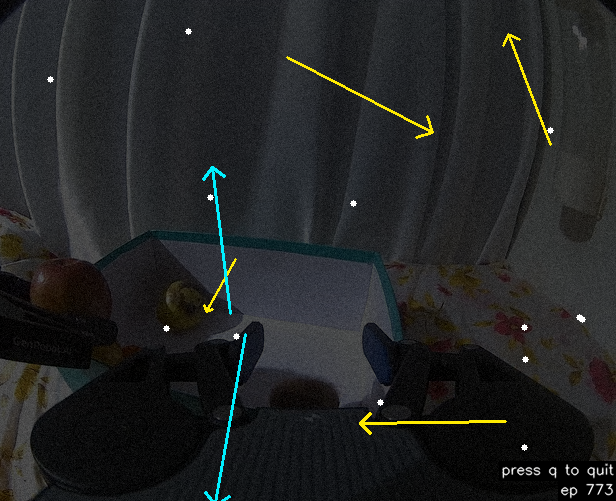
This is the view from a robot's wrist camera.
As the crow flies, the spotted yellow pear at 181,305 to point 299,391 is 157 mm.
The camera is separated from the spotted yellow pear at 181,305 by 293 mm.
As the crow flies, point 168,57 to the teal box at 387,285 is 401 mm.
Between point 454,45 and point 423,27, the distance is 60 mm.
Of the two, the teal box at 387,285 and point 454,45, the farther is point 454,45.
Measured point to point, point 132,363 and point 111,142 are 424 mm apart.
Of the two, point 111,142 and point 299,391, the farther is point 111,142.
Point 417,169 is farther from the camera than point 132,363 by 334 mm.
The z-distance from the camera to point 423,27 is 290 mm.
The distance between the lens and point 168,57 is 286 mm.
